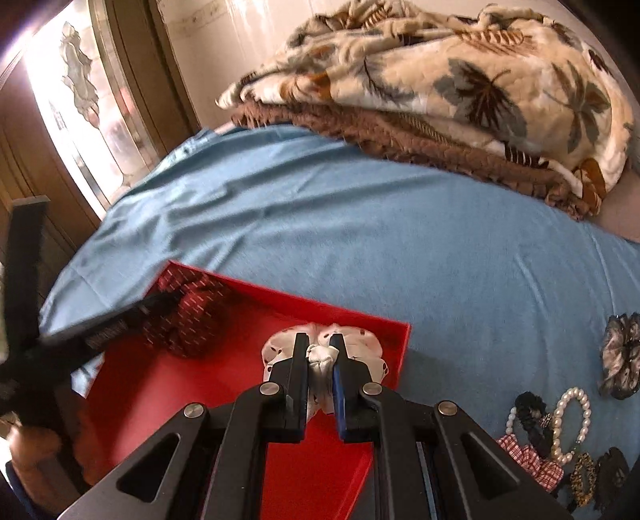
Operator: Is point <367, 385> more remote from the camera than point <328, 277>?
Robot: No
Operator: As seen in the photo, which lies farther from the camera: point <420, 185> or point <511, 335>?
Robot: Point <420, 185>
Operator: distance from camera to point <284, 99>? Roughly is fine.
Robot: 37 centimeters
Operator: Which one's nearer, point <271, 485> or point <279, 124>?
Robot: Point <271, 485>
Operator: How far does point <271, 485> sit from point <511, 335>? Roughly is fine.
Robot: 22 centimeters
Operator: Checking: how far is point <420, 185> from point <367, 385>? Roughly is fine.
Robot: 30 centimeters
